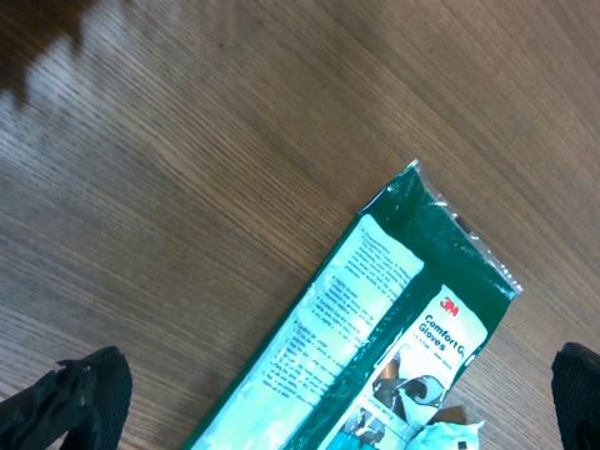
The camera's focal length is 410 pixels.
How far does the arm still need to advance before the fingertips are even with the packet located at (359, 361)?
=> 115 millimeters
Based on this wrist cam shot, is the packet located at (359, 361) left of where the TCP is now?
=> no
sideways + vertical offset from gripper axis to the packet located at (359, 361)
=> right 11 millimeters, down 111 millimeters
